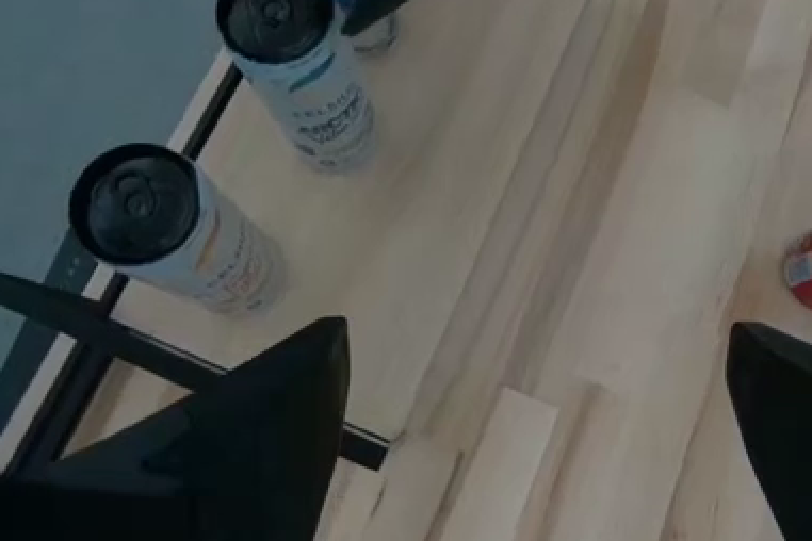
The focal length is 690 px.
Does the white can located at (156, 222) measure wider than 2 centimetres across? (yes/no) Yes
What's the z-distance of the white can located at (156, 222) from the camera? About 28.8 centimetres from the camera.
